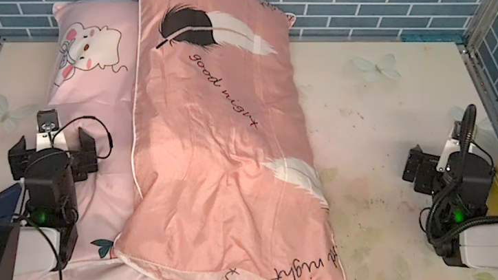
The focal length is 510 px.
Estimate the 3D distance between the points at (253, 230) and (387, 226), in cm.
27.4
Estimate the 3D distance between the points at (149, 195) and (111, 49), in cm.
37.3
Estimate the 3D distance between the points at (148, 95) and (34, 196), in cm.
25.2
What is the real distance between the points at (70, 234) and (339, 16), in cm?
81.0
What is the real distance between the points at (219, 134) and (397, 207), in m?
0.394
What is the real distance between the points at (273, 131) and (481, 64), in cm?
64.2
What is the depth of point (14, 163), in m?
0.838
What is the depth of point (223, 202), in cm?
82.7
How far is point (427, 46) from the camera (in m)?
1.239
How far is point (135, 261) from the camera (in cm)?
82.8
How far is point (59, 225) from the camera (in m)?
0.741
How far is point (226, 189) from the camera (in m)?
0.824
